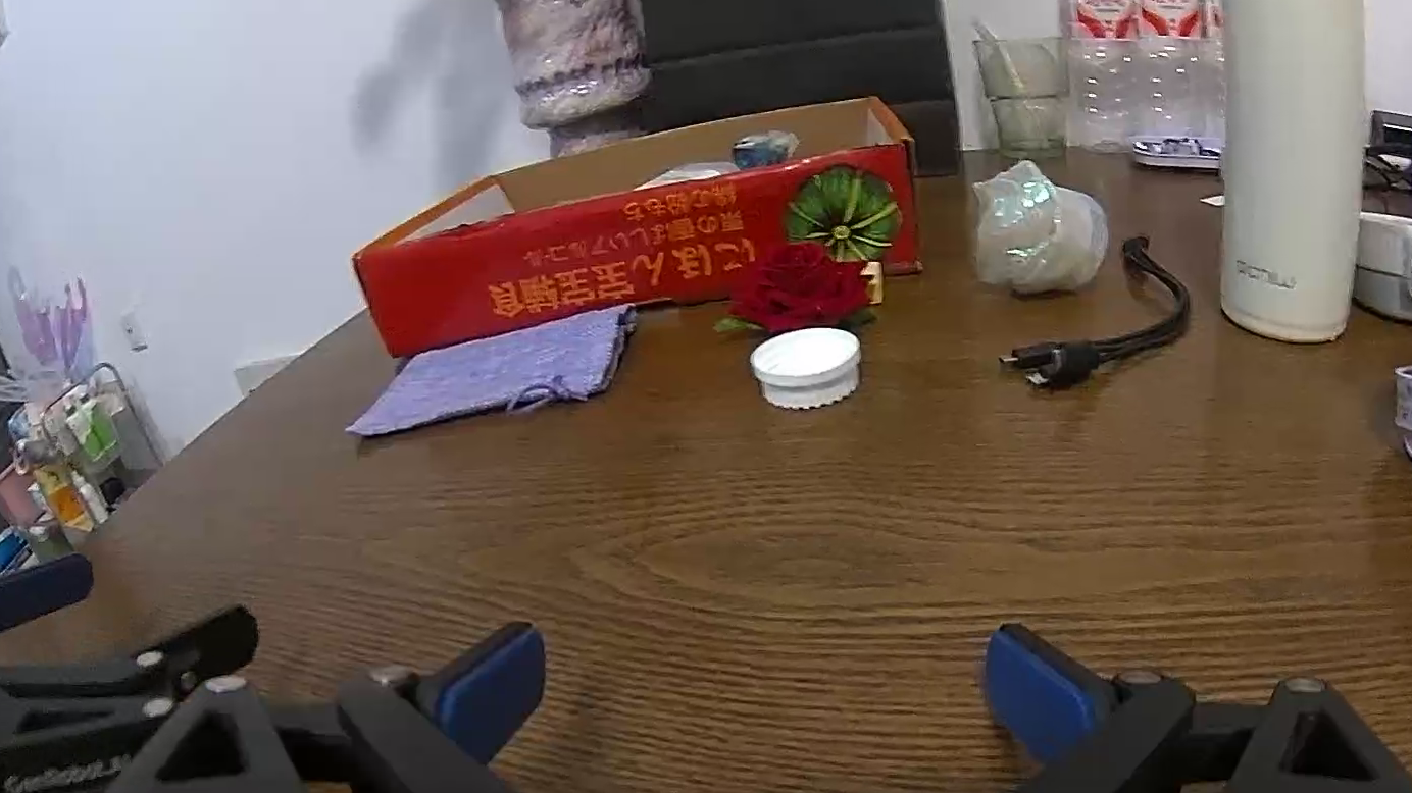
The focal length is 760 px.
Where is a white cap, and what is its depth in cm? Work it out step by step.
Pixel: (804, 366)
Edges: (755, 379), (861, 359)
Apparent size = sqrt((861 - 755)^2 + (379 - 359)^2) = 108 px
Physical size ≈ 4.1 cm
Distance from the camera = focal length * physical size / apparent size = 760 * 4.1 / 108 = 28.9 cm
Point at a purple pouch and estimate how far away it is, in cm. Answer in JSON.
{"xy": [501, 371], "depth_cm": 36.6}
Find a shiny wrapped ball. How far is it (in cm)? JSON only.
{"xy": [1037, 227], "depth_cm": 31.6}
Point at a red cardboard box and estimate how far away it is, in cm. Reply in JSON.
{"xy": [614, 280], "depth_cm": 40.1}
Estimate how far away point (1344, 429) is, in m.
0.213
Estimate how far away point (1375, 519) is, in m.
0.175
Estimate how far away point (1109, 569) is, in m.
0.188
